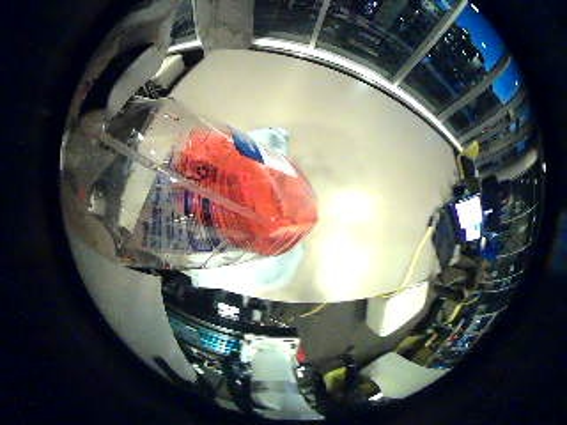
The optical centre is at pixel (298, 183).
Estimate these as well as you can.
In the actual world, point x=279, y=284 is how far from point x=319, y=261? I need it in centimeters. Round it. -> 12 cm.
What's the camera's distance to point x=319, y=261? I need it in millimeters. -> 311 mm.
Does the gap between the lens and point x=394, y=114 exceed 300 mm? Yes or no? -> Yes.
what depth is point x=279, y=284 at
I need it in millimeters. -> 256 mm.
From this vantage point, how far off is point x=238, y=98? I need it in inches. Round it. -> 16 in.
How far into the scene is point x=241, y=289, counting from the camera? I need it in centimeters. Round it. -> 24 cm.
